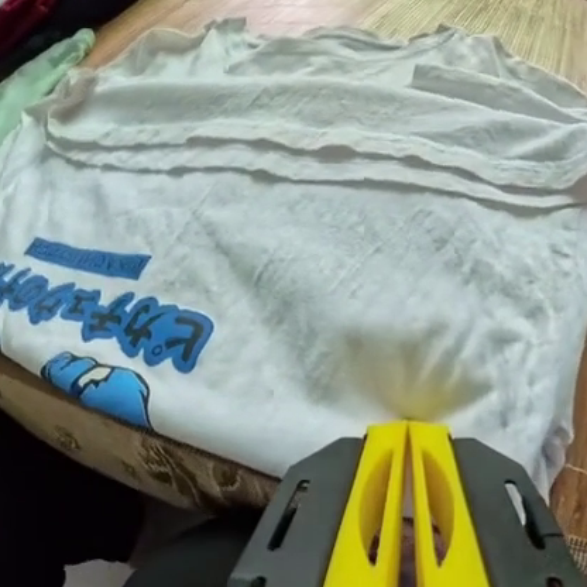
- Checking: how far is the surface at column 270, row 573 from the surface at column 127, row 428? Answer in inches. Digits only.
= 8.2
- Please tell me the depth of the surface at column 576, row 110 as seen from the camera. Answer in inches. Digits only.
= 12.1
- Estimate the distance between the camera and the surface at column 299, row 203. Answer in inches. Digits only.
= 11.6
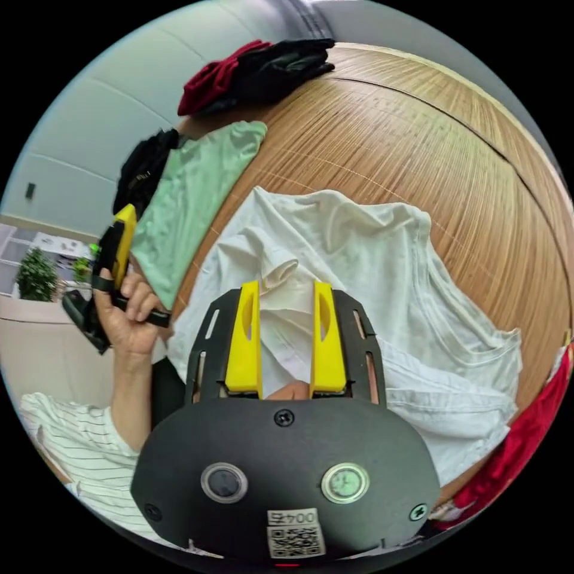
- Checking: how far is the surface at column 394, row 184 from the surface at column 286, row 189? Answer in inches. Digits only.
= 8.7
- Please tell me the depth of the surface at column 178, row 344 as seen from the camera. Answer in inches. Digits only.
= 14.2
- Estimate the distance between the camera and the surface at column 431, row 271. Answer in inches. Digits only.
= 8.6
